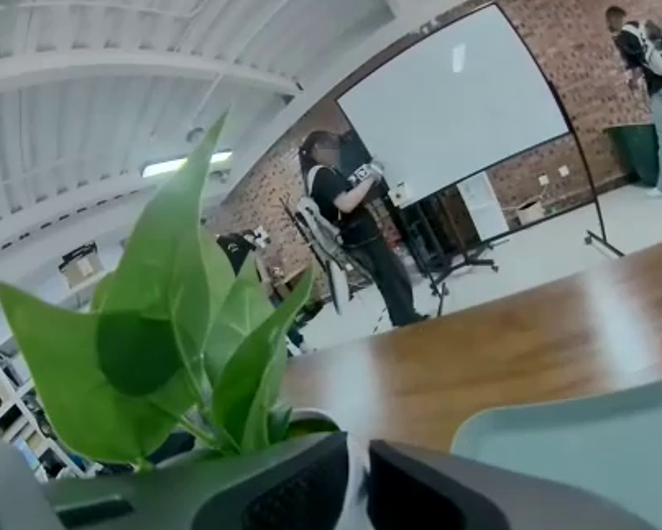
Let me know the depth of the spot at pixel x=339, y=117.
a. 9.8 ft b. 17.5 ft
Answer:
a.
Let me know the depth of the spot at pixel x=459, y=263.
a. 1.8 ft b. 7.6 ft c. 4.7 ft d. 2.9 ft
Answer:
b.
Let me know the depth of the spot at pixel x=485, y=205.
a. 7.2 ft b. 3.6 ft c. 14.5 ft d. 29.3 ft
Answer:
a.
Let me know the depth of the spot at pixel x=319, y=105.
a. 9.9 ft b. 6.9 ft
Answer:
a.
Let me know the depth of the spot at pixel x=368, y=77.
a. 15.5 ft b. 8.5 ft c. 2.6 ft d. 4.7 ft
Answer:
d.
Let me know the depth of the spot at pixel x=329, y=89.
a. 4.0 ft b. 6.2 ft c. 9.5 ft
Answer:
c.
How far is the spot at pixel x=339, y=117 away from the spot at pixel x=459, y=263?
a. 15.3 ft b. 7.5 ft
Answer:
b.
